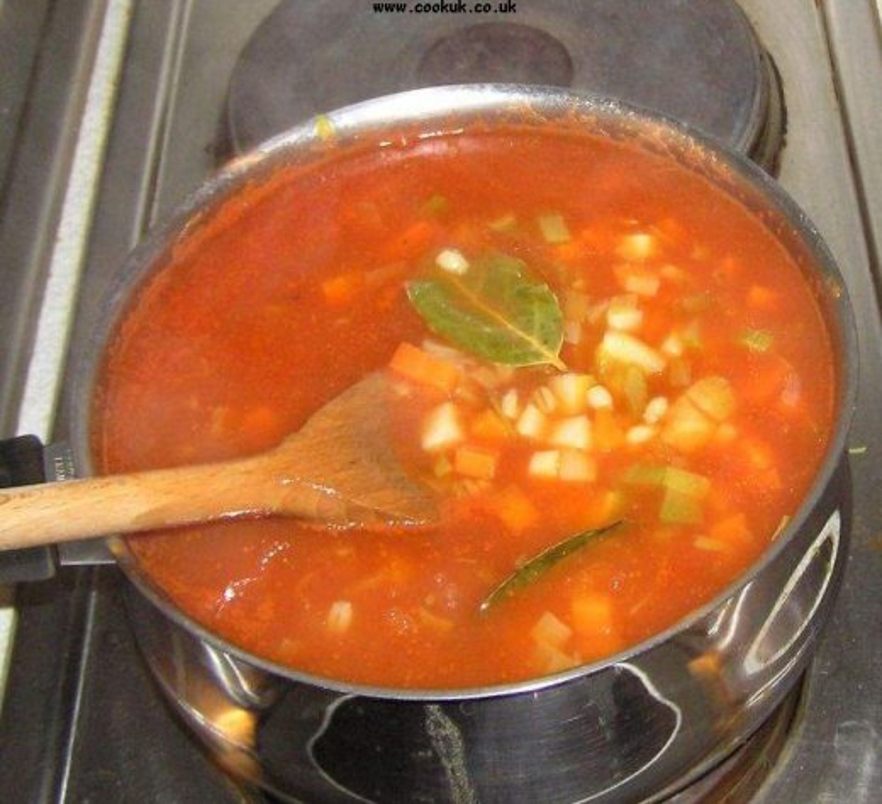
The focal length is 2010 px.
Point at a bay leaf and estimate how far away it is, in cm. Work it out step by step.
Location: (492, 311)
Edge pixels: (409, 282), (562, 336)
Span in pixels = √((562 − 409)² + (336 − 282)²) = 162 px
True span ≈ 4.2 cm
Depth = focal length × true span / span in pixels = 2010 × 4.2 / 162 = 52.1 cm
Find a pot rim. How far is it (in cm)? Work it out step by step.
Location: (468, 111)
Edge pixels: (82, 355), (842, 287)
Span in pixels = √((842 − 82)² + (355 − 287)²) = 763 px
True span ≈ 20.5 cm
Depth = focal length × true span / span in pixels = 2010 × 20.5 / 763 = 54.0 cm
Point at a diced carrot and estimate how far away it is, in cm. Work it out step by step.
Location: (424, 368)
Edge pixels: (392, 355), (457, 382)
Span in pixels = √((457 − 392)² + (382 − 355)²) = 70 px
True span ≈ 1.8 cm
Depth = focal length × true span / span in pixels = 2010 × 1.8 / 70 = 51.7 cm
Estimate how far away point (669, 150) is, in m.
0.538
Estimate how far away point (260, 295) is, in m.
0.540
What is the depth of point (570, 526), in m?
0.485
